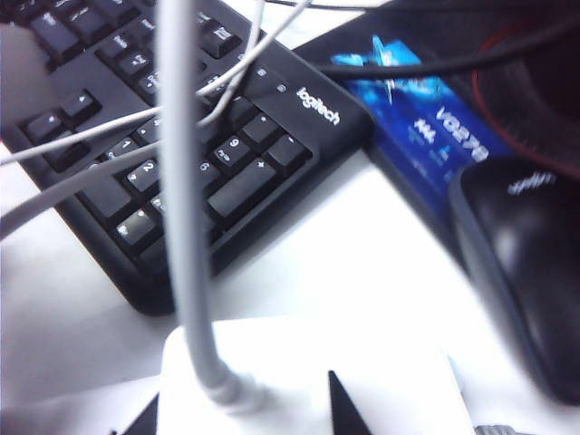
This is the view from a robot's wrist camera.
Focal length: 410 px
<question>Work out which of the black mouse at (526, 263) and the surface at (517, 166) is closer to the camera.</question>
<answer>the black mouse at (526, 263)</answer>
